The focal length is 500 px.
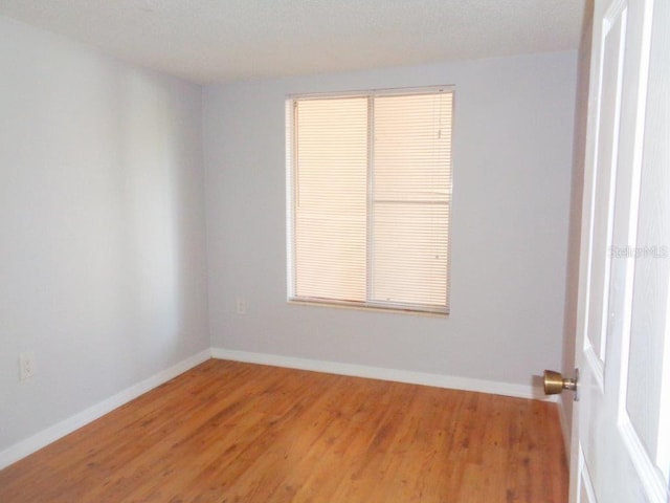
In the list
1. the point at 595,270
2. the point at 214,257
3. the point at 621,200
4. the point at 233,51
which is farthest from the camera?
the point at 214,257

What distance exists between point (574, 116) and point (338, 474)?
257cm

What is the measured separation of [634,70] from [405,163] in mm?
2933

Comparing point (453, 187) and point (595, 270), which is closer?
point (595, 270)

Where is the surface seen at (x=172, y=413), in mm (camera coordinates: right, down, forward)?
(-1057, 1050, 3248)

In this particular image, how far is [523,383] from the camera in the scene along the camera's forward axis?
3.48 m

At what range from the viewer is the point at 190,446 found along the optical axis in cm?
282

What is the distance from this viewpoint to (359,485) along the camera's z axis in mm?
2455

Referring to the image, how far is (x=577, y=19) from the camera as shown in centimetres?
256

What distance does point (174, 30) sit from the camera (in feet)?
8.89

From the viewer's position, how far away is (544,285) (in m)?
3.35

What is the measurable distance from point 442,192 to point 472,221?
0.99ft

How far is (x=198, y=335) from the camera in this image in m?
4.19

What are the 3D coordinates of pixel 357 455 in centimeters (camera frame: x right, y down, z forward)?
(12, 111, 273)

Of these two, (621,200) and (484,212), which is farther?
(484,212)

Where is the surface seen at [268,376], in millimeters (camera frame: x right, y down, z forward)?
(-519, 976, 3904)

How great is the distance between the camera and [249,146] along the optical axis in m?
4.00

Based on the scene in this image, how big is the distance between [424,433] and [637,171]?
2565mm

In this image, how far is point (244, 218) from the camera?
4.10m

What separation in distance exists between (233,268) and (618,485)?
369cm

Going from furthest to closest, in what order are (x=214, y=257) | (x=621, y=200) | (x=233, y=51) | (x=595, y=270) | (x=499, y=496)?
(x=214, y=257), (x=233, y=51), (x=499, y=496), (x=595, y=270), (x=621, y=200)

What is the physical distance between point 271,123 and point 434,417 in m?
2.47
